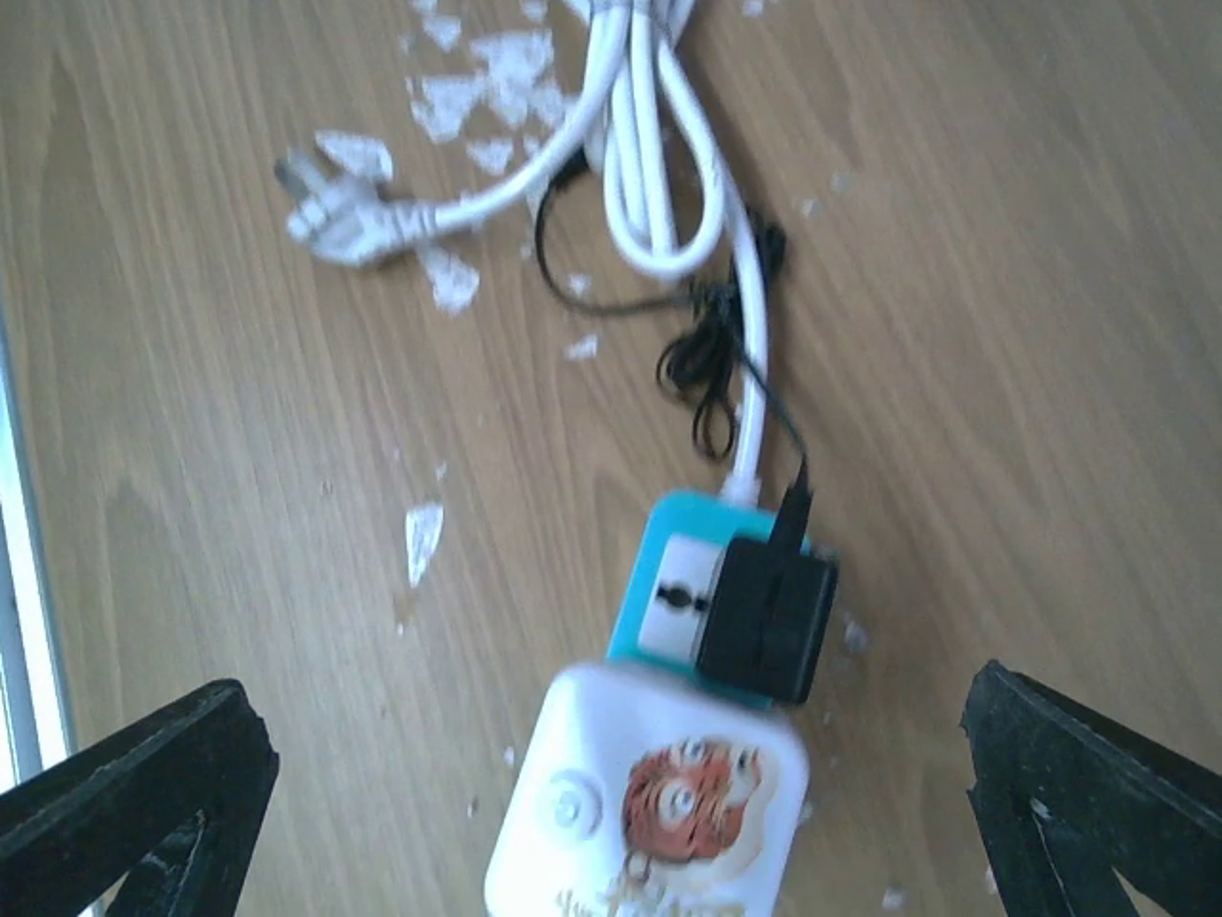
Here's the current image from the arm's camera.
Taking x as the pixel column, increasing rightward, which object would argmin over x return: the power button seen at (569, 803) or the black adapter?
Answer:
the power button
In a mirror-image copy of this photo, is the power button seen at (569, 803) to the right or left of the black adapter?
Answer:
right
